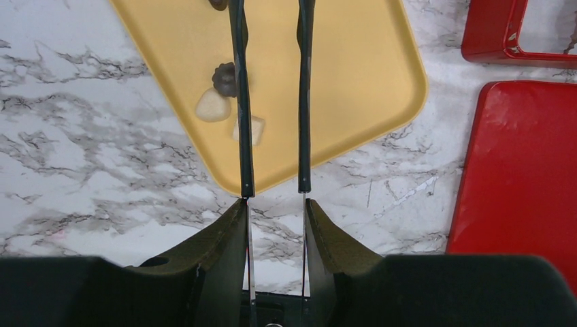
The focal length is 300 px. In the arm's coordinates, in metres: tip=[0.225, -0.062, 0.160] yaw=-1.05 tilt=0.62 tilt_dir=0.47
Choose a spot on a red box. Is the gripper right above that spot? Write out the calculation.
Red box: pixel (489, 47)
Spot straight below the gripper: (276, 148)
Offset right in the image ≈ 0.173 m
Offset up in the image ≈ 0.091 m
Image right, in the arm's axes = (cos(yaw), sin(yaw)) = (cos(-1.05), sin(-1.05)) = (0.498, -0.867)
Image up, in the arm's axes = (-sin(yaw), cos(yaw)) = (0.867, 0.498)
Move = offset right * image right + offset up * image up = 0.173 * (0.498, -0.867) + 0.091 * (0.867, 0.498) = (0.165, -0.105) m
New position = tip + move = (0.225, -0.062) + (0.165, -0.105) = (0.390, -0.167) m
Distance to move = sqrt(0.165^2 + (-0.105)^2) = 0.196 m
Lined up (within 0.02 m)? 0.196 >= 0.02, so no
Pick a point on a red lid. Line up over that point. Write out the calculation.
Red lid: pixel (516, 209)
Spot straight below the gripper: (276, 148)
Offset right in the image ≈ 0.263 m
Offset up in the image ≈ -0.069 m
Image right, in the arm's axes = (cos(yaw), sin(yaw)) = (cos(-1.05), sin(-1.05)) = (0.498, -0.867)
Image up, in the arm's axes = (-sin(yaw), cos(yaw)) = (0.867, 0.498)
Move = offset right * image right + offset up * image up = 0.263 * (0.498, -0.867) + (-0.069) * (0.867, 0.498) = (0.071, -0.262) m
New position = tip + move = (0.225, -0.062) + (0.071, -0.262) = (0.296, -0.324) m
Distance to move = sqrt(0.071^2 + (-0.262)^2) = 0.271 m
Lined up before moving (within 0.02 m)? 0.271 >= 0.02, so no
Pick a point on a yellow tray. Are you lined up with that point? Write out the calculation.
Yellow tray: pixel (369, 78)
Spot straight below the gripper: (276, 148)
Offset right in the image ≈ 0.088 m
Offset up in the image ≈ 0.067 m
Image right, in the arm's axes = (cos(yaw), sin(yaw)) = (cos(-1.05), sin(-1.05)) = (0.498, -0.867)
Image up, in the arm's axes = (-sin(yaw), cos(yaw)) = (0.867, 0.498)
Move = offset right * image right + offset up * image up = 0.088 * (0.498, -0.867) + 0.067 * (0.867, 0.498) = (0.102, -0.043) m
New position = tip + move = (0.225, -0.062) + (0.102, -0.043) = (0.327, -0.105) m
Distance to move = sqrt(0.102^2 + (-0.043)^2) = 0.111 m
Lined up (within 0.02 m)? 0.111 >= 0.02, so no
